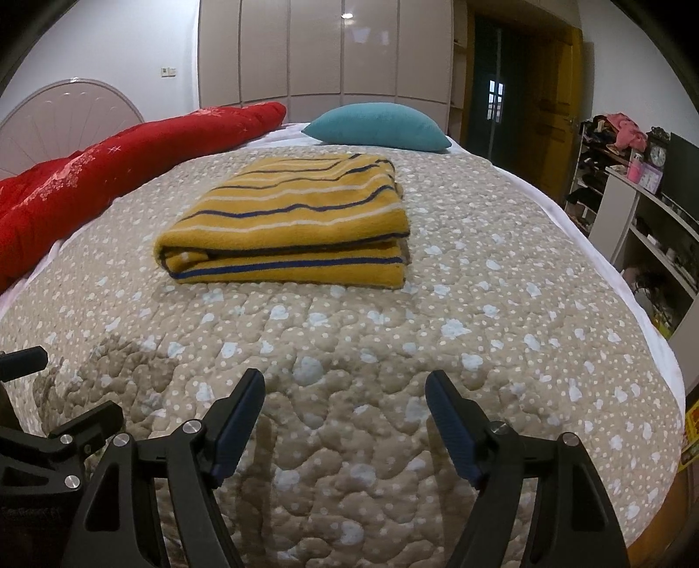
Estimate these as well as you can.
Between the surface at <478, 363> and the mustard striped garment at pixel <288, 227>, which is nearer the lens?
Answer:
The surface at <478, 363>
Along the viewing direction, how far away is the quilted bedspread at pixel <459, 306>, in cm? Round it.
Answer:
18 centimetres
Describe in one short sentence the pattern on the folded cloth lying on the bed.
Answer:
It has dark blue and whitish stripes on a yellow background.
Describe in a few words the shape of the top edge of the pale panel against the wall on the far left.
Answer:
a rounded arch
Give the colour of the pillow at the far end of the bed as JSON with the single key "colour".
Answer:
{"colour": "teal"}
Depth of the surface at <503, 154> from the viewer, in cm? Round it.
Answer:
238 centimetres
